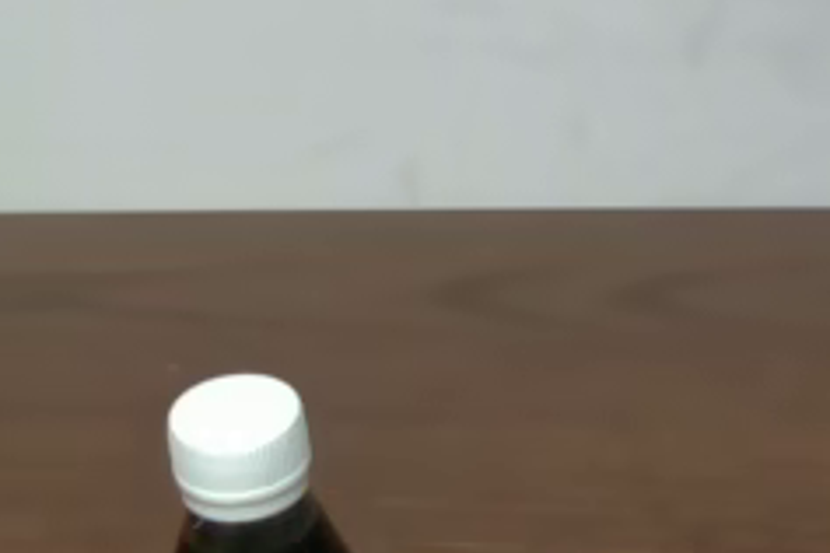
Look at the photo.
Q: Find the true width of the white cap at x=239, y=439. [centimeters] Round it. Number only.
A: 3
